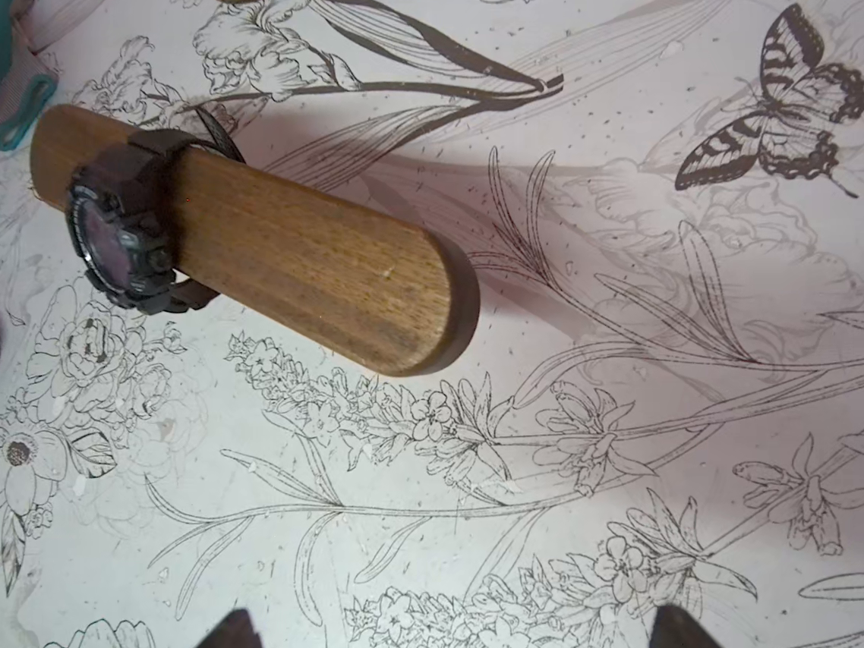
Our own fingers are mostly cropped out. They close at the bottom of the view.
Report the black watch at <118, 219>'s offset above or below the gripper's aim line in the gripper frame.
1.6 inches up

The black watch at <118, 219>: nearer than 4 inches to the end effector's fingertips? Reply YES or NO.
NO

